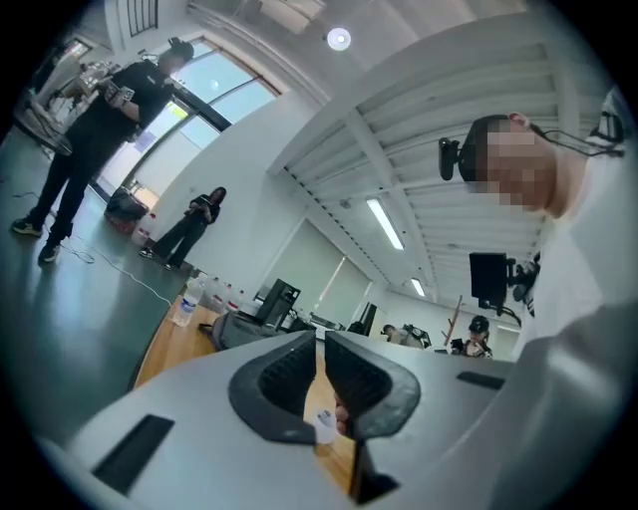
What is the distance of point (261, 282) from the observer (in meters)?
2.884

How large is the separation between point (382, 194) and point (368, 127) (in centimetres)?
104.4

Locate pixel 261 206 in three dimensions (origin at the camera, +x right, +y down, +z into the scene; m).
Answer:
(-1.207, -0.956, 2.730)

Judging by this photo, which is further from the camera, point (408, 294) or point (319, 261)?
point (408, 294)

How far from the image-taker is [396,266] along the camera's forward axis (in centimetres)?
411.7

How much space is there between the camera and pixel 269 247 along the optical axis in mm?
2920

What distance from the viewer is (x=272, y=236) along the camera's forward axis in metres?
2.935

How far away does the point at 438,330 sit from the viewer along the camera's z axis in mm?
3565

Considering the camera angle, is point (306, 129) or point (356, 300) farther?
point (356, 300)

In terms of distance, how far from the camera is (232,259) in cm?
250.5

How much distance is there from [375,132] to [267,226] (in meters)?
2.397

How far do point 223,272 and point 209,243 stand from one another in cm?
57.4

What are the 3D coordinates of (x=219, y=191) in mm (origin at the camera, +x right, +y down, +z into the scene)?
(-1616, -997, 1963)

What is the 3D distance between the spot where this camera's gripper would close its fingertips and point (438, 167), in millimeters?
2071

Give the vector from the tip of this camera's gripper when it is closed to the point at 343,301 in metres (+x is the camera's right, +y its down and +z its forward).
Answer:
(0.619, 1.394, 4.462)

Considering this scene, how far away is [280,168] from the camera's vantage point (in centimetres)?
252.3

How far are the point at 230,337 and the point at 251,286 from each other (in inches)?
97.98

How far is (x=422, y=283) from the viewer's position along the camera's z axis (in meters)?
3.772

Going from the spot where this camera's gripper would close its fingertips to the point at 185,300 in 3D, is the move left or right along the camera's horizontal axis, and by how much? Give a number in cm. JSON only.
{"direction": "left", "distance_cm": 53.1}

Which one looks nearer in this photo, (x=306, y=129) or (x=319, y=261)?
(x=306, y=129)

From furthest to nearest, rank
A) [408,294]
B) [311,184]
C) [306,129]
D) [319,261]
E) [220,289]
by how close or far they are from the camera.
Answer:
[408,294]
[319,261]
[311,184]
[220,289]
[306,129]

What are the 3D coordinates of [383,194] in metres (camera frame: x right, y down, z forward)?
(0.937, -0.955, 2.166)

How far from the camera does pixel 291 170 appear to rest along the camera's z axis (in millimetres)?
2789

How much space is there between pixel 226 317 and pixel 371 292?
4994mm

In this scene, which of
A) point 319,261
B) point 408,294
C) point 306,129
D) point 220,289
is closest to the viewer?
point 306,129

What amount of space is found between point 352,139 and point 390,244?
2398 mm

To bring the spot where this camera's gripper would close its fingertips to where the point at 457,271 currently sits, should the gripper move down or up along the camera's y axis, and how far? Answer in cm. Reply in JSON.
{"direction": "down", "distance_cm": 30.3}
